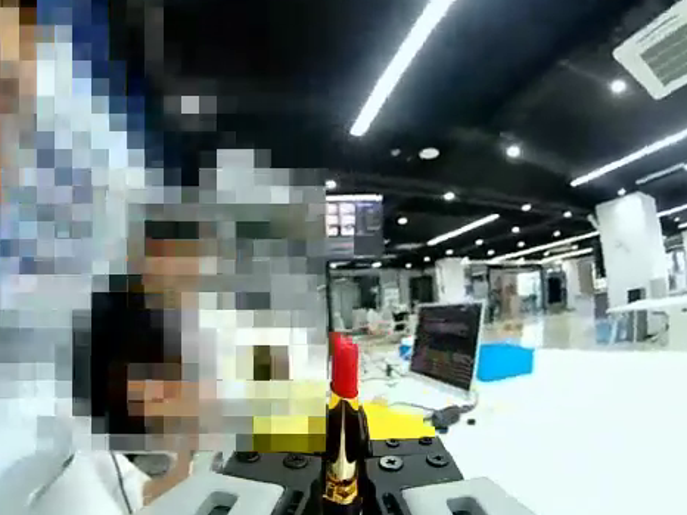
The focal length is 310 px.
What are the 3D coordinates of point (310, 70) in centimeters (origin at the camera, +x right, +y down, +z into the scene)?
(-27.9, -153.9, 222.1)

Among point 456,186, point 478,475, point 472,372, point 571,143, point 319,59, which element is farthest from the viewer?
point 456,186

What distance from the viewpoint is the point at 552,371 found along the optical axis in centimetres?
82.5

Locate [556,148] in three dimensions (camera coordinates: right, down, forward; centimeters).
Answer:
(268.4, -137.4, 308.1)

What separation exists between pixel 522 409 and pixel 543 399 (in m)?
0.092

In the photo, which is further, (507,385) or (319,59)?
(319,59)

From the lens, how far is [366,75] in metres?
2.287

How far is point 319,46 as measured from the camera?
1.981m

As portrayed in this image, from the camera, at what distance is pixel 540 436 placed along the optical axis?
1.383ft

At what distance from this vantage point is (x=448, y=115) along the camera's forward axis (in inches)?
110.06

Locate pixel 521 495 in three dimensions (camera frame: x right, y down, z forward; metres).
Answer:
(0.232, 0.315, 0.270)

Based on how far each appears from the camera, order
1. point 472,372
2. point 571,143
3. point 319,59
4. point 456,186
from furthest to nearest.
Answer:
1. point 456,186
2. point 571,143
3. point 319,59
4. point 472,372

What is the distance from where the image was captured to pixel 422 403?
729 mm

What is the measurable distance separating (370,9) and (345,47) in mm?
411

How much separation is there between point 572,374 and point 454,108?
269.5cm

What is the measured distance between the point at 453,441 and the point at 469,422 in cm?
9.5

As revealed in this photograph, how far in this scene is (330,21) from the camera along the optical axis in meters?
1.741

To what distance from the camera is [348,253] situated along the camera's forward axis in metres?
1.681

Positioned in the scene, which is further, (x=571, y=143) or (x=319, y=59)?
(x=571, y=143)

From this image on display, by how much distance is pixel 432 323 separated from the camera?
0.893 metres

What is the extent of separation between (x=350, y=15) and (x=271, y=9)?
54.8 cm

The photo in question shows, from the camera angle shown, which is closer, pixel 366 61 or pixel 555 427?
pixel 555 427

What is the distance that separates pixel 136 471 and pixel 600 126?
14.354 feet
